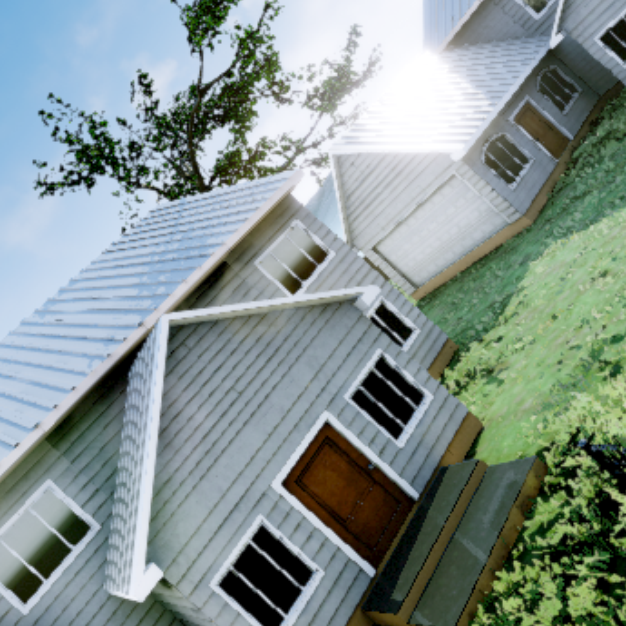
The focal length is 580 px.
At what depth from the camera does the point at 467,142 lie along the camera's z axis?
19.6 meters

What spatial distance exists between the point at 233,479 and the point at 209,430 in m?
0.87

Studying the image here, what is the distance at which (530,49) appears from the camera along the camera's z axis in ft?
77.9

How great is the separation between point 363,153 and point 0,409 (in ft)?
49.9

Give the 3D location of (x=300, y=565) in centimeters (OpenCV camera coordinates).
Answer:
(-23, 401, 903)

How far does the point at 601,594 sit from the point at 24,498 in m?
9.15

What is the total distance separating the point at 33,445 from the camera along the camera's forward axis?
1000 centimetres

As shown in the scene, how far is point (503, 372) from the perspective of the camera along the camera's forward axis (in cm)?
1307

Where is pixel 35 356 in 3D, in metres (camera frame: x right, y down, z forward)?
(-6.78, 1.05, 13.19)

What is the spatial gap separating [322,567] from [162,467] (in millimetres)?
3009

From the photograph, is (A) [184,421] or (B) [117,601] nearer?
(A) [184,421]

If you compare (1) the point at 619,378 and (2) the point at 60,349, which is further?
(2) the point at 60,349

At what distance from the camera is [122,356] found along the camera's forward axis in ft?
37.6

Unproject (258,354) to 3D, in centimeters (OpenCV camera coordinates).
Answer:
(-101, 75, 1016)

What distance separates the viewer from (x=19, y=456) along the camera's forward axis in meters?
9.74

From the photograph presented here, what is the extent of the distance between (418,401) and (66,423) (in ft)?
22.6

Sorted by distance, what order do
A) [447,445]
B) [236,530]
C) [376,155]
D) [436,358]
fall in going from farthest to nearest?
[376,155] → [436,358] → [447,445] → [236,530]

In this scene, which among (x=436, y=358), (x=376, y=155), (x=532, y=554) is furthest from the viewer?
(x=376, y=155)

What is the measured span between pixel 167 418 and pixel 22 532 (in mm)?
4004

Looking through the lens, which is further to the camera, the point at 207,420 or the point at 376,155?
the point at 376,155

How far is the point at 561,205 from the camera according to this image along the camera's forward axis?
19.4 meters

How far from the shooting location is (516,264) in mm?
18391

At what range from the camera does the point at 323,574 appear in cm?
909
